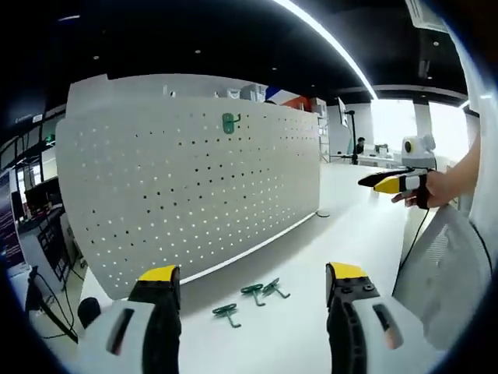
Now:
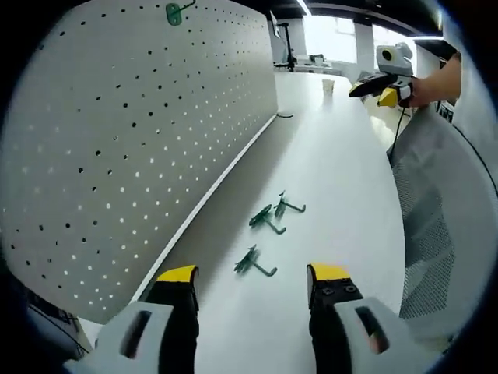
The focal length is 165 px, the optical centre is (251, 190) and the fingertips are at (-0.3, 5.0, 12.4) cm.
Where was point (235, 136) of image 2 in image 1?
[263, 219]
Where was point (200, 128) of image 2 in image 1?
[234, 203]
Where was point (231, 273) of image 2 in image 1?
[211, 314]
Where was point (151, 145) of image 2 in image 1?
[194, 203]
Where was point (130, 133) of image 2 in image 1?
[182, 191]
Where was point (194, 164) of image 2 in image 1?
[221, 228]
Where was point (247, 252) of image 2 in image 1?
[226, 305]
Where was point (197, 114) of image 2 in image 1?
[234, 193]
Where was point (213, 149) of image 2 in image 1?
[240, 223]
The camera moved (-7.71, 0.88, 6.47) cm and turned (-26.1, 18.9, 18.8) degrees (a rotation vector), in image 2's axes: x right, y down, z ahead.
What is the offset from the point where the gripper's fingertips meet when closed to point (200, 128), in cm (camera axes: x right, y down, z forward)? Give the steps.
Same point in image 1: (234, 203)
Lens distortion: too large to triangulate
Estimated depth ≈ 23.6 cm
Right of the camera ≈ -8.0 cm
Down from the camera ≈ -9.6 cm
From the fingertips = (right, down, depth) - fingertips = (-8.0, -9.6, 23.6) - (-0.3, 5.0, 12.4) = (-7.7, -14.6, 11.2) cm
If I closed now, would that point be between the fingertips? no
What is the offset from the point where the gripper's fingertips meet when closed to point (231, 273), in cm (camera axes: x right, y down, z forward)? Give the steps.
Same point in image 1: (211, 314)
Lens distortion: too large to triangulate
Estimated depth ≈ 19.3 cm
Right of the camera ≈ -2.6 cm
Down from the camera ≈ 10.8 cm
From the fingertips = (right, down, depth) - fingertips = (-2.6, 10.8, 19.3) - (-0.3, 5.0, 12.4) = (-2.3, 5.8, 6.9) cm
If I closed now, would that point be between the fingertips? no
